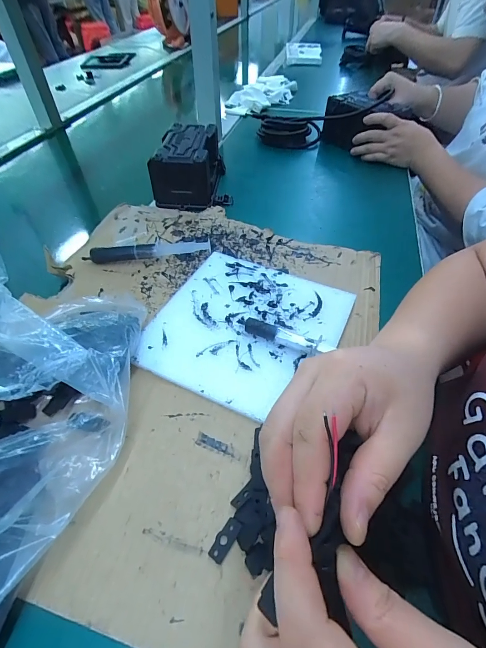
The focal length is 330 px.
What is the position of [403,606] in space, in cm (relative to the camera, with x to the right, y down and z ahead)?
(6.8, 11.9, 13.9)

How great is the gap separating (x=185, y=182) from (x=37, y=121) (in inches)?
21.76

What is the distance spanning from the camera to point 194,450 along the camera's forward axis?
294 millimetres

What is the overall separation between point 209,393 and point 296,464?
0.583ft

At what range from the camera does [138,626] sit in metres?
0.218

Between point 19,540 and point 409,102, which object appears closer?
point 19,540

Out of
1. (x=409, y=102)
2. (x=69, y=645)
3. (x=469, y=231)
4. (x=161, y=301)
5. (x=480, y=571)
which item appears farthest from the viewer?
(x=409, y=102)

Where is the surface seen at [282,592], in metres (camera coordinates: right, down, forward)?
(0.014, 0.099, 0.121)

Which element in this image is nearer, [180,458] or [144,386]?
[180,458]

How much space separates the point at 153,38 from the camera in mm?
1562

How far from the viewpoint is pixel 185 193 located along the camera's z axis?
545 millimetres

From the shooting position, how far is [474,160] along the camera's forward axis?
575mm

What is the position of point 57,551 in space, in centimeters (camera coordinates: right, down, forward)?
(-13.8, 17.0, 24.6)

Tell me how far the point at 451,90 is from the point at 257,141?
0.417 meters

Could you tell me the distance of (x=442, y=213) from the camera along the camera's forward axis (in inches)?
25.82

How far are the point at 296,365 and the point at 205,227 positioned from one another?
0.287 metres

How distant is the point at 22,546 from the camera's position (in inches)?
8.53

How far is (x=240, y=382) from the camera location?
326 millimetres

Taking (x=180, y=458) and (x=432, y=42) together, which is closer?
(x=180, y=458)

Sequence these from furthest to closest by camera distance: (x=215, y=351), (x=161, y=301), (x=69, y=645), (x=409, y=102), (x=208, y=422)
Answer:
(x=409, y=102)
(x=161, y=301)
(x=215, y=351)
(x=208, y=422)
(x=69, y=645)

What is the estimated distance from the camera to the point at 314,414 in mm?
157

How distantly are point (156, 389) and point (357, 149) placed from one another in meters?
0.613

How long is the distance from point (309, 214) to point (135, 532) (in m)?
0.490
